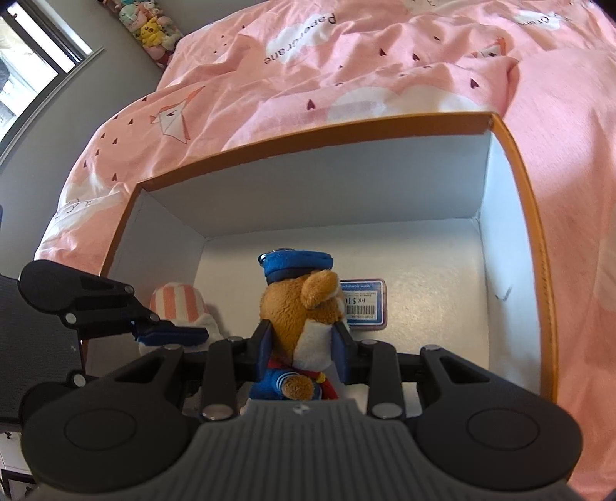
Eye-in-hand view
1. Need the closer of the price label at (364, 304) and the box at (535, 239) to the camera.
the box
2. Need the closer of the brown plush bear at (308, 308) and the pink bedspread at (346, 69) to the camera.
the brown plush bear
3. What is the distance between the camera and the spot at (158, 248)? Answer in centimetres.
approx. 26 cm
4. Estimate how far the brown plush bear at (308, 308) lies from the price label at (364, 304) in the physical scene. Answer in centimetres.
approx. 9 cm
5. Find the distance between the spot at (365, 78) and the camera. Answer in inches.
approx. 11 in
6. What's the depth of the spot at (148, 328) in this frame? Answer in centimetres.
approx. 16 cm
